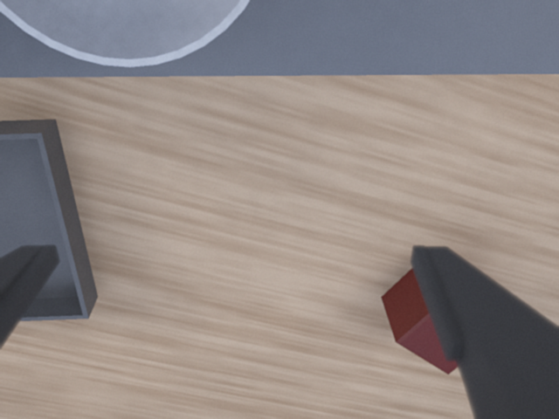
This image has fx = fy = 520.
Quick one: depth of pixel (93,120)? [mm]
268 millimetres
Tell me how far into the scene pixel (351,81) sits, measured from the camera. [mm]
263 millimetres
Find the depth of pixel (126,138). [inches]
10.8 inches
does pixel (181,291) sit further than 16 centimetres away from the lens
yep
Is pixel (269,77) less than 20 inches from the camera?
yep
